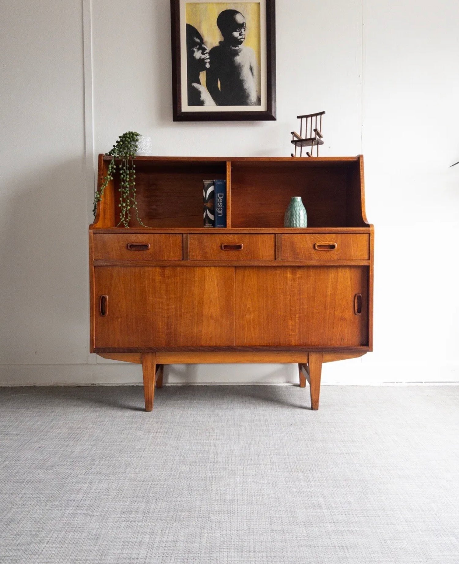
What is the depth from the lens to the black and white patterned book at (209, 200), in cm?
231.8
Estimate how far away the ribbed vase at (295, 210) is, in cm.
224.2
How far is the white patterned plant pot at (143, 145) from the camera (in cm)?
231.6
